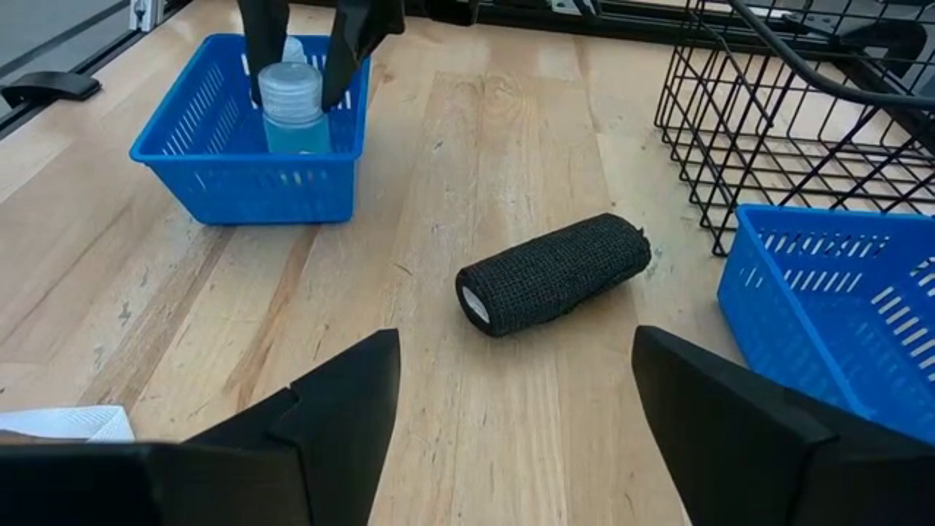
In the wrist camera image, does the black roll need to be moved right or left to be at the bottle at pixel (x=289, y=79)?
left
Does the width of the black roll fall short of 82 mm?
yes
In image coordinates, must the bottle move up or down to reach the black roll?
down
